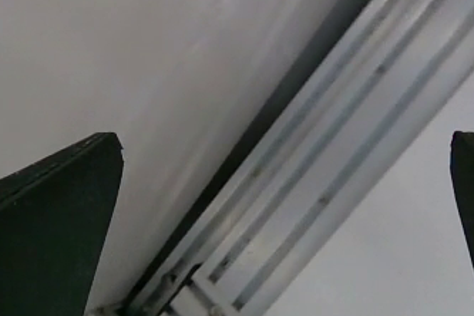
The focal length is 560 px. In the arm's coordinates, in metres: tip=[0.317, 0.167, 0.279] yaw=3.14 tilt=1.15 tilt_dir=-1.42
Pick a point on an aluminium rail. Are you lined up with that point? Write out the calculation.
Aluminium rail: at (456, 4)
Going straight down, the gripper lands at: (419, 186)
Error right in the image ≈ 0.035 m
Error up in the image ≈ 0.136 m
Image right, in the arm's axes = (cos(yaw), sin(yaw)) = (cos(3.14), sin(3.14)) = (-1.000, 0.002)
Image up, in the arm's axes = (-sin(yaw), cos(yaw)) = (-0.002, -1.000)
Move = error right * image right + error up * image up = 0.035 * (-1.000, 0.002) + 0.136 * (-0.002, -1.000) = (-0.035, -0.136) m
Target = tip + move = (0.317, 0.167) + (-0.035, -0.136) = (0.282, 0.031) m
Length of the move = sqrt((-0.035)^2 + (-0.136)^2) = 0.140 m
Lined up (within 0.02 m)? 0.140 >= 0.02, so no
